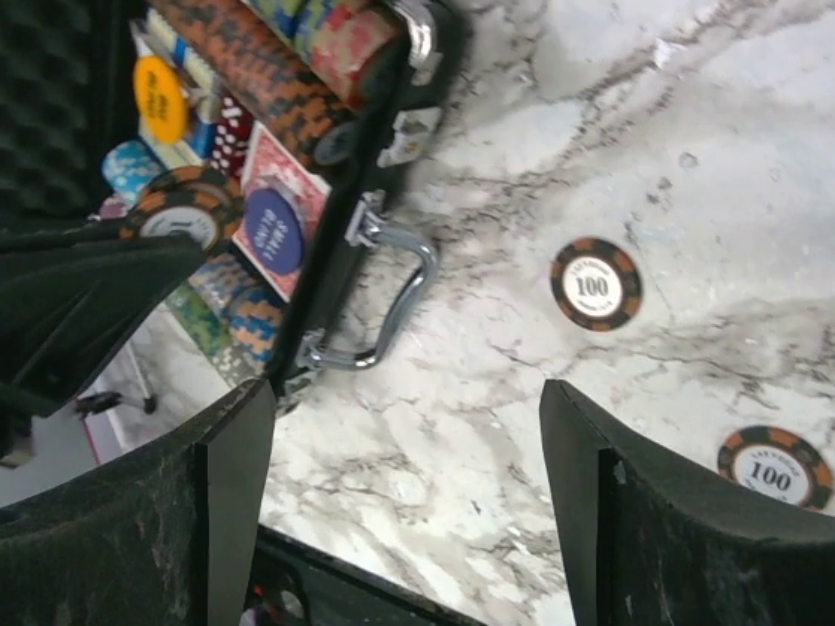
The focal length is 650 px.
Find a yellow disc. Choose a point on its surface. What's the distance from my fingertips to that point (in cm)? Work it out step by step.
Where the fingertips would meet: at (409, 393), depth ≈ 14.9 cm
Yellow disc: at (157, 87), depth ≈ 36.1 cm
Ahead = object depth - fingertip depth = 36.1 - 14.9 = 21.2 cm
Right of the fingertips ≈ -14.9 cm
Down from the fingertips ≈ -14.4 cm
Distance = √(ahead² + right² + down²) = √(21.2² + (-14.9)² + (-14.4)²) = 29.6 cm
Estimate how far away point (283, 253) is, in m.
0.34
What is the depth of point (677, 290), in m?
0.25
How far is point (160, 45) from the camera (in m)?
0.36
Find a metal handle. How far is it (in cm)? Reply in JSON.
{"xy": [374, 232], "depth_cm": 30.1}
